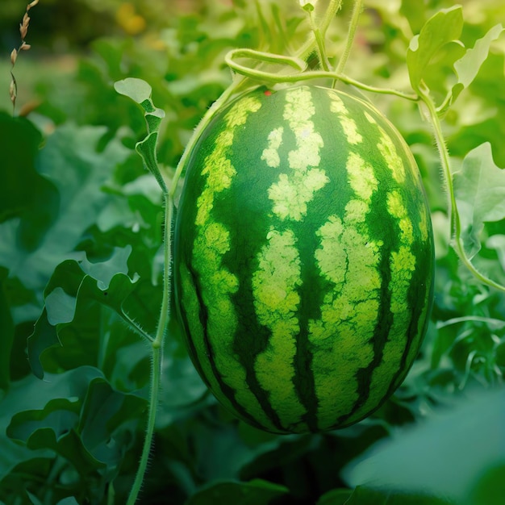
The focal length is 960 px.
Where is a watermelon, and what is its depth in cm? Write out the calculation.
Pixel: (302, 257)
Opposite edges: (302, 85), (304, 431)
Size in the image = √((304 - 302)² + (431 - 85)²) = 346 px
Physical size ≈ 25.8 cm
Distance from the camera = focal length × physical size / size in the image = 960 × 25.8 / 346 = 71.6 cm
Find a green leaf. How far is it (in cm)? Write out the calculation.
Pixel: (82, 426)
Opposite edges: (8, 436), (140, 416)
Size in the image = √((140 - 8)² + (436 - 416)²) = 134 px
Physical size ≈ 11.5 cm
Distance from the camera = focal length × physical size / size in the image = 960 × 11.5 / 134 = 82.4 cm
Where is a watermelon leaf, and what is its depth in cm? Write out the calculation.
Pixel: (78, 298)
Opposite edges: (28, 347), (130, 248)
Size in the image = √((130 - 28)² + (347 - 248)²) = 142 px
Physical size ≈ 11.2 cm
Distance from the camera = focal length × physical size / size in the image = 960 × 11.2 / 142 = 75.7 cm
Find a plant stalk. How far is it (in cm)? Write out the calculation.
Pixel: (156, 350)
Opposite edges: (134, 502), (170, 195)
Size in the image = √((170 - 134)² + (502 - 195)²) = 309 px
Physical size ≈ 23.7 cm
Distance from the camera = focal length × physical size / size in the image = 960 × 23.7 / 309 = 73.6 cm
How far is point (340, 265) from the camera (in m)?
0.70
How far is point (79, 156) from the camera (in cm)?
107.1
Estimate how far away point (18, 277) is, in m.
0.96
